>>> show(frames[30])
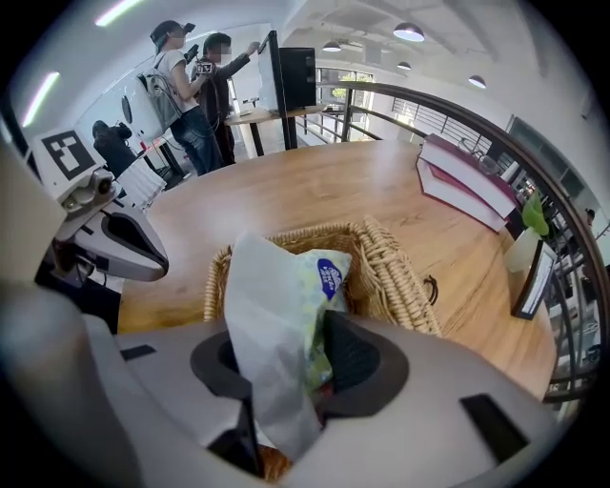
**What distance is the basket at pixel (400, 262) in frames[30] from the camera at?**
About 9 centimeters.

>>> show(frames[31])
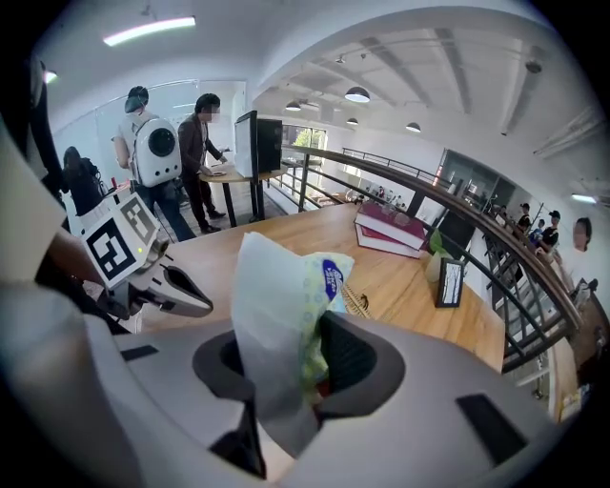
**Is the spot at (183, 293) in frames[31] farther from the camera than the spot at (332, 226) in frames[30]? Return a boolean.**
True

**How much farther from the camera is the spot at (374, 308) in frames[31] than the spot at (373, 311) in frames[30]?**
22 centimeters.

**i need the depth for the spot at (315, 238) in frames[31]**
About 53 centimeters.

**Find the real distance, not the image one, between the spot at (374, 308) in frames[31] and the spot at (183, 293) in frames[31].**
About 40 centimeters.

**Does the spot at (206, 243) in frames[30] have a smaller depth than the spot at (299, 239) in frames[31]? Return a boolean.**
True

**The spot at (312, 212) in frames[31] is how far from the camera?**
About 69 centimeters.

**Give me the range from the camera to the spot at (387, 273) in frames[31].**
About 42 centimeters.

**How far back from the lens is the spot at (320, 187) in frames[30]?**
About 28 centimeters.

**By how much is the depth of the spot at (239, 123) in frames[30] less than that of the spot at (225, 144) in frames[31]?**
254 centimeters.

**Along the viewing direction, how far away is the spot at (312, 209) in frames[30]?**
About 25 centimeters.

